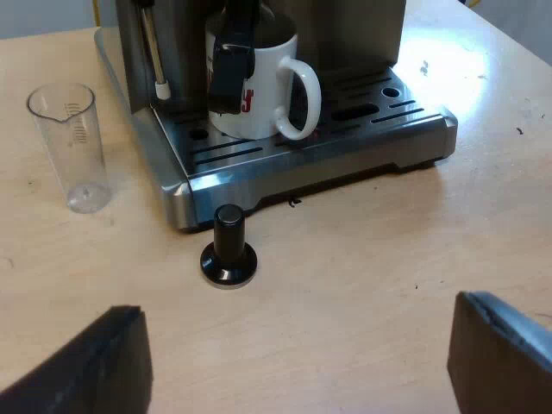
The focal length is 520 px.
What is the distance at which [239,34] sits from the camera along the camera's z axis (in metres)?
0.349

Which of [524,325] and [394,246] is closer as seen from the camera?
[524,325]

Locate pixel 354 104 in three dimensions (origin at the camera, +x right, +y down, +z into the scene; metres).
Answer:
(0.076, -0.123, 0.557)

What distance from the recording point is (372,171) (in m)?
0.574

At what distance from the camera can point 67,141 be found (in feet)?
1.400

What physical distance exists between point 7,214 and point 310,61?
340 mm

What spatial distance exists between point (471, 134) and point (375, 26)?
6.94 inches

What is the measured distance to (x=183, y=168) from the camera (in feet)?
1.530

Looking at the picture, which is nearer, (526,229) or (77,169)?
(77,169)

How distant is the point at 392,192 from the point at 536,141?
0.719 ft

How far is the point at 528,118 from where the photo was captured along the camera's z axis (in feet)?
2.197

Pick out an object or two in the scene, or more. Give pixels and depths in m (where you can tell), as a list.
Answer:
- black-knobbed tamper (228,252): 0.434 m
- dark handle (231,69): 0.328 m
- measuring glass (71,147)
- mug (259,90): 0.461 m

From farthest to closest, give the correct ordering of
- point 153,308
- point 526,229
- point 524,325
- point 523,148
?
point 523,148 → point 526,229 → point 153,308 → point 524,325

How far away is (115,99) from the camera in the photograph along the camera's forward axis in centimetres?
61.9

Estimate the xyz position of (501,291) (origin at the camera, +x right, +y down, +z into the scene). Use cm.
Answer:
(19.7, 6.5, 47.5)

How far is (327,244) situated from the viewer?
49.6cm

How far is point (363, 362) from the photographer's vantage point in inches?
16.31

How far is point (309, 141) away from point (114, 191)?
0.198m
